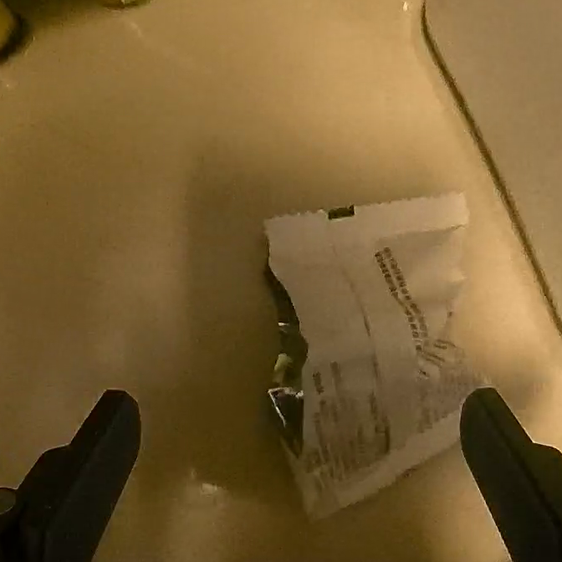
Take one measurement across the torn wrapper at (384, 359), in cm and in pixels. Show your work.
Actual size ~ 8.8 cm
Opposite edges: (363, 206), (401, 475)
Size in pixels = sqrt((401 - 363)**2 + (475 - 206)**2) = 272 px
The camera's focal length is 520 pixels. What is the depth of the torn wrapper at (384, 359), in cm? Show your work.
Distance from the camera = focal length * actual size / size in pixels = 520 * 8.8 / 272 = 16.8 cm
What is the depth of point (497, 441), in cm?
9.1
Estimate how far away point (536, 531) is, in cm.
7.0
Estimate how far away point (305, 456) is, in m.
0.153
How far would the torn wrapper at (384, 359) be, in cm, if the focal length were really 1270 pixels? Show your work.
Distance from the camera = focal length * actual size / size in pixels = 1270 * 8.8 / 272 = 41.1 cm
